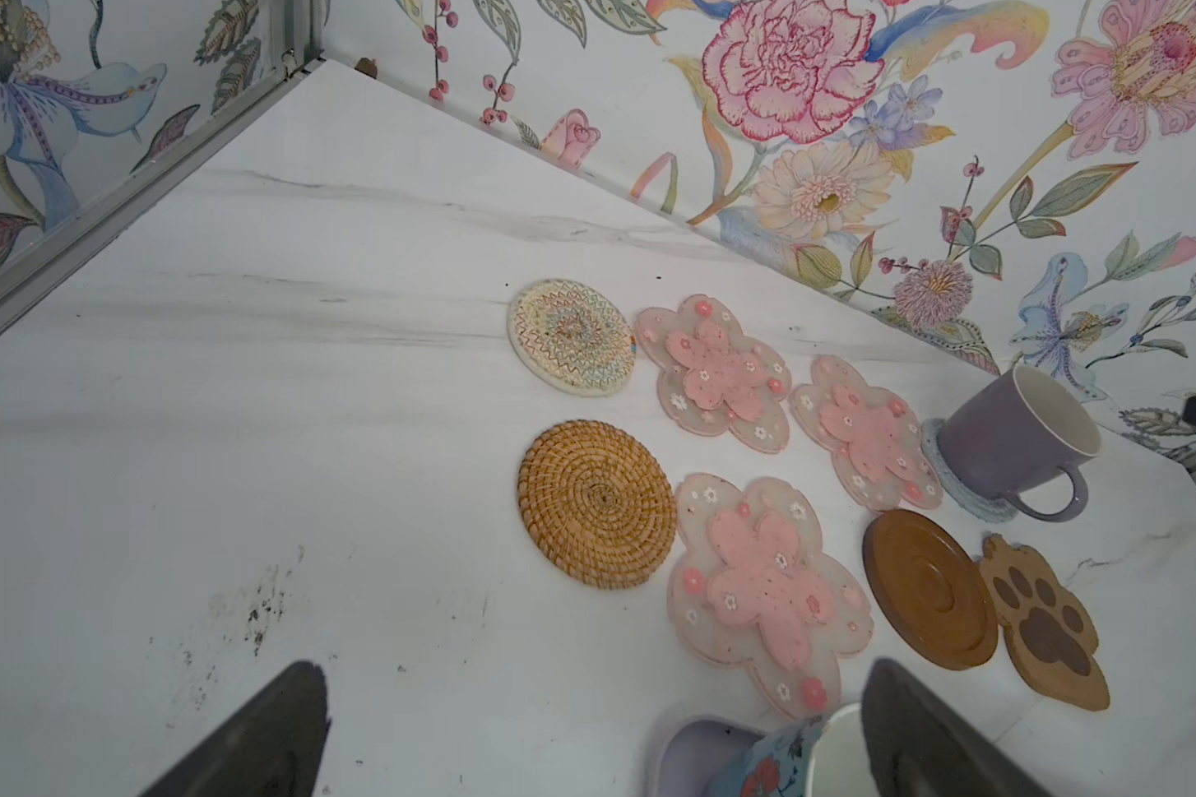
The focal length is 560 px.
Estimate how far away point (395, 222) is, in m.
0.429
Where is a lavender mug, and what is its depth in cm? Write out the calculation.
Location: (1022, 432)
Opposite edges: (983, 496), (1078, 401)
Size in the image = sqrt((1078 - 983)^2 + (496 - 401)^2) = 134 px
Real size ≈ 11.7 cm
Depth = focal length * real size / size in the image = 560 * 11.7 / 134 = 48.9 cm
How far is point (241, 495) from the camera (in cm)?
27.9
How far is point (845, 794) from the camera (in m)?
0.284
